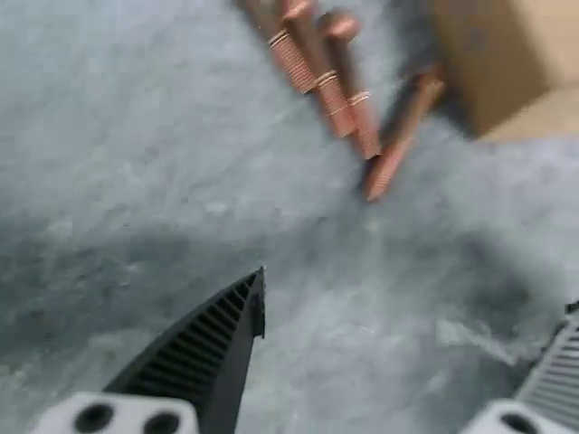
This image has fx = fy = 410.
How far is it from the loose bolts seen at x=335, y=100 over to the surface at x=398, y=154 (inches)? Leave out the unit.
1.5
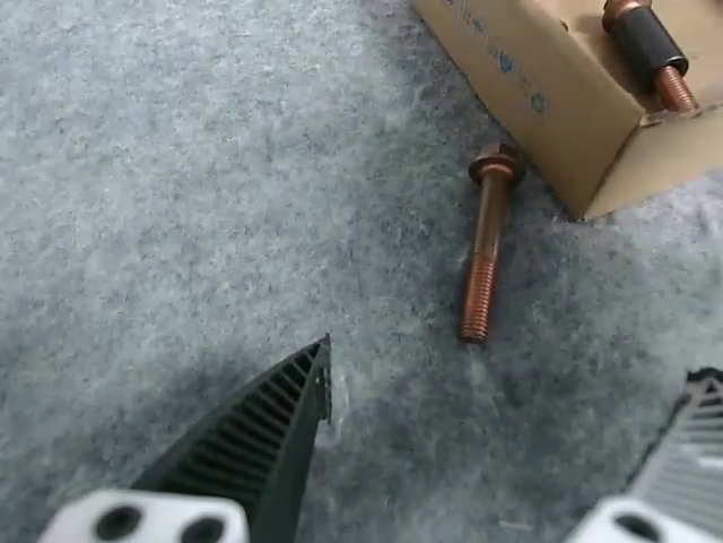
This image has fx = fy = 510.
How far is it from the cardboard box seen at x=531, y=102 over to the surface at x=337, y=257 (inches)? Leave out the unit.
3.6
